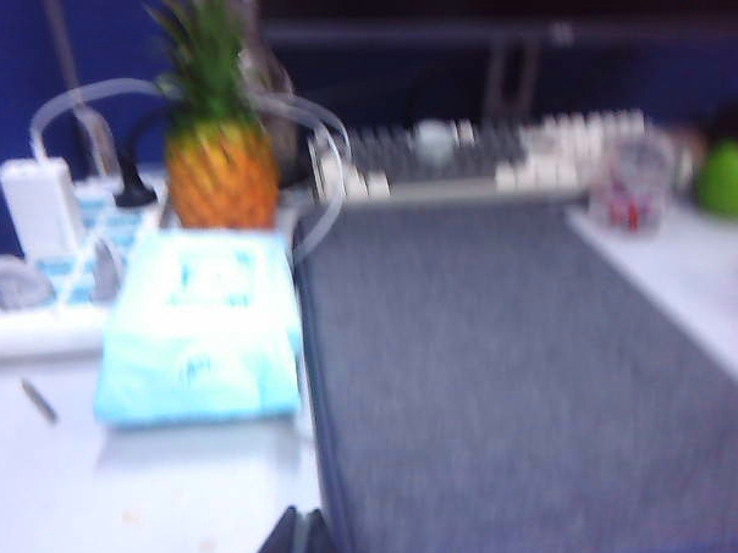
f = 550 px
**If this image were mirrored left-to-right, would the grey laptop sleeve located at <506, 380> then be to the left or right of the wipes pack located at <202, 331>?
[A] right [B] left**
[B]

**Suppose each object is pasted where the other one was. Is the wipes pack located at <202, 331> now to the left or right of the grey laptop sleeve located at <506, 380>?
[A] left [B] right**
[B]

